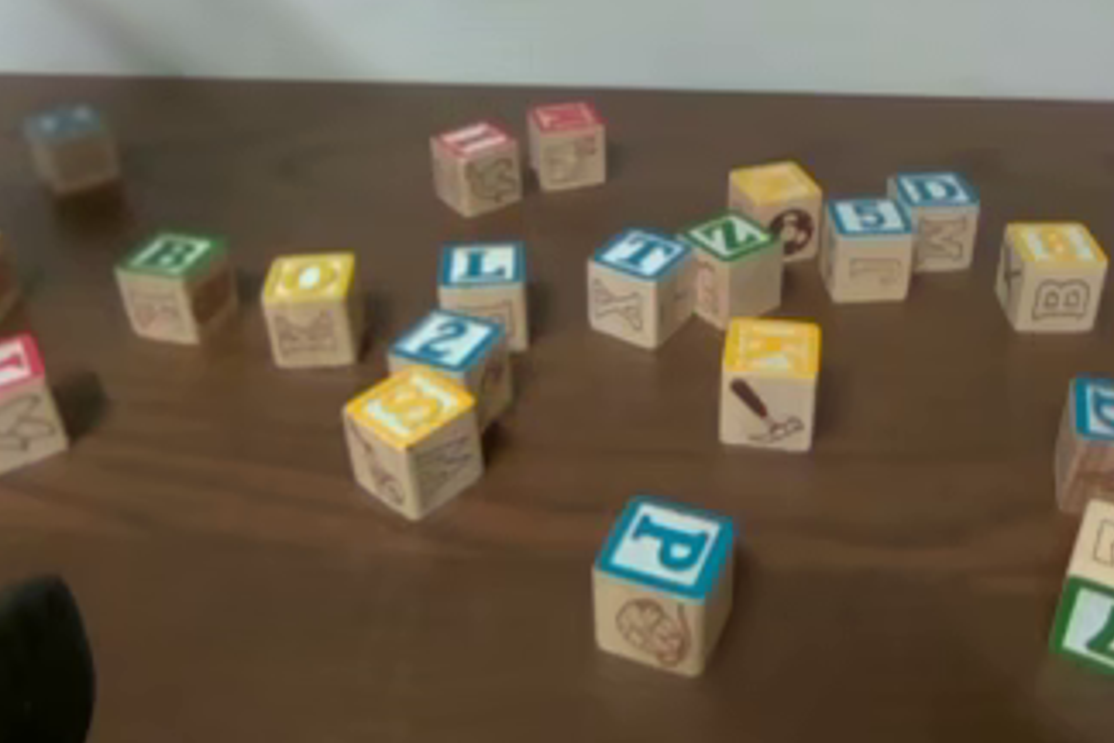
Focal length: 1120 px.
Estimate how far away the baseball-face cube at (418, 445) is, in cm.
34.2
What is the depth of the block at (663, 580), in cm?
29.1
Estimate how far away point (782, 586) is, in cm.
31.5
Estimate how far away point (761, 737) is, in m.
0.274
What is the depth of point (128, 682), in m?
0.290
